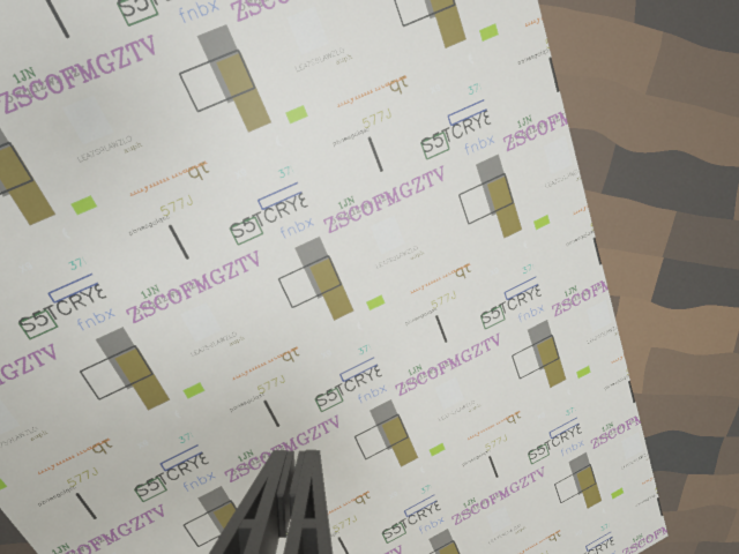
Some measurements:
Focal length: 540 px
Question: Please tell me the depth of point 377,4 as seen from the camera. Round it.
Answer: Approximately 15 centimetres.

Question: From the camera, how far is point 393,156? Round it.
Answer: Approximately 17 centimetres.

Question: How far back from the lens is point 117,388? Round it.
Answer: Approximately 16 centimetres.

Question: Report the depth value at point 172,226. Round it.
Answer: Approximately 15 centimetres.

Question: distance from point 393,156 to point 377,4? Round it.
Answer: Approximately 4 centimetres.

